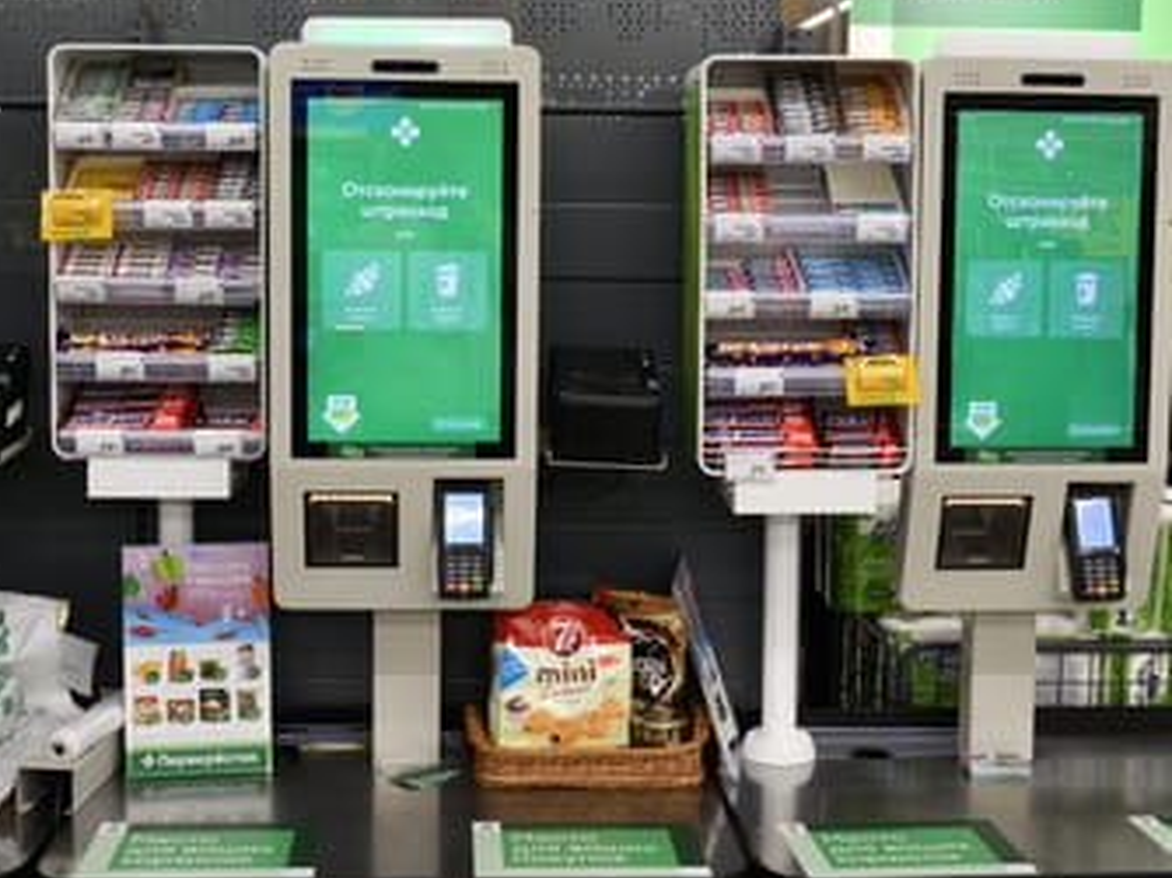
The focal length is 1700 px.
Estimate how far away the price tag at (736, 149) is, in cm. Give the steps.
Endpoints: (708, 148), (764, 148)
Actual size ≈ 9.6 cm
Size in pixels = 764 - 708 = 56 px
Distance = focal length * actual size / size in pixels = 1700 * 9.6 / 56 = 291.4 cm
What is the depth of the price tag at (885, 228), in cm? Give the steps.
Endpoints: (855, 228), (908, 228)
Actual size ≈ 9.2 cm
Size in pixels = 908 - 855 = 53 px
Distance = focal length * actual size / size in pixels = 1700 * 9.2 / 53 = 295.1 cm
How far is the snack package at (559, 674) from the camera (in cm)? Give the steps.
Endpoints: (565, 599), (565, 750)
Actual size ≈ 26.6 cm
Size in pixels = 750 - 599 = 151 px
Distance = focal length * actual size / size in pixels = 1700 * 26.6 / 151 = 299.5 cm
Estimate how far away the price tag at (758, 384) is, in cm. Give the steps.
Endpoints: (732, 382), (784, 382)
Actual size ≈ 8.9 cm
Size in pixels = 784 - 732 = 52 px
Distance = focal length * actual size / size in pixels = 1700 * 8.9 / 52 = 291.0 cm
